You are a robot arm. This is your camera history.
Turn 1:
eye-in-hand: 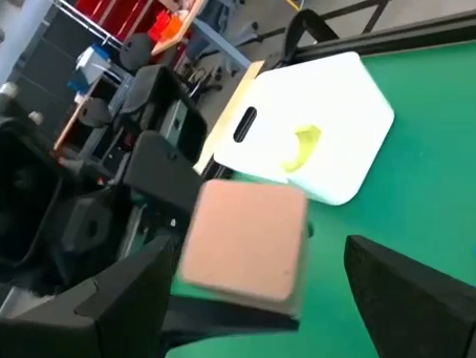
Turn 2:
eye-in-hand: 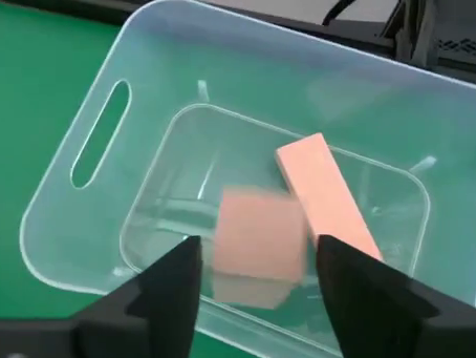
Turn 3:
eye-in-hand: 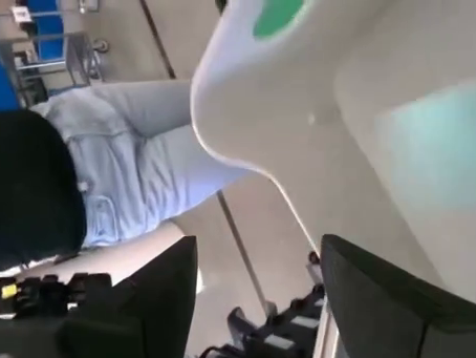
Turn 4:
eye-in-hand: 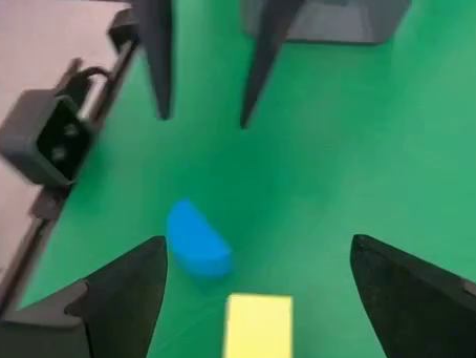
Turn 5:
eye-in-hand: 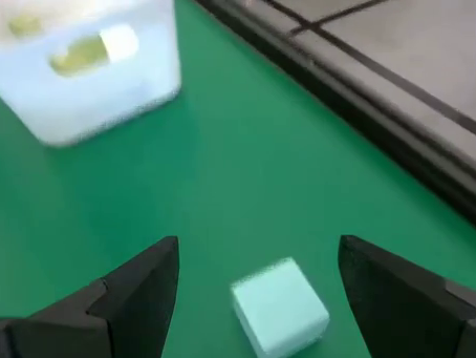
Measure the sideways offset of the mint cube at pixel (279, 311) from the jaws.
Right: 1.2 cm.
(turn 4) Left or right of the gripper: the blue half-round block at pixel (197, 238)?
Left.
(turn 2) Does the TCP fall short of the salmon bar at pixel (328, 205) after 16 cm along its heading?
No.
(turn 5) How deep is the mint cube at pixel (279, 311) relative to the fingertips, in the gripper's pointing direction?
1.7 cm.
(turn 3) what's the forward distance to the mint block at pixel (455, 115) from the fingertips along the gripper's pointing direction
4.2 cm.
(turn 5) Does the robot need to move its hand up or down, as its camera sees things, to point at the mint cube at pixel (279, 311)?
Down.
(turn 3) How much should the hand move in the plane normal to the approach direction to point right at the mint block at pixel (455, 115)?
Right: 8.3 cm; up: 3.6 cm.
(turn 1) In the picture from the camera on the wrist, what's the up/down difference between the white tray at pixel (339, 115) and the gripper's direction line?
Up: 0.9 cm.
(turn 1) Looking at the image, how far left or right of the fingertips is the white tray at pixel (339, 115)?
Right: 9.7 cm.
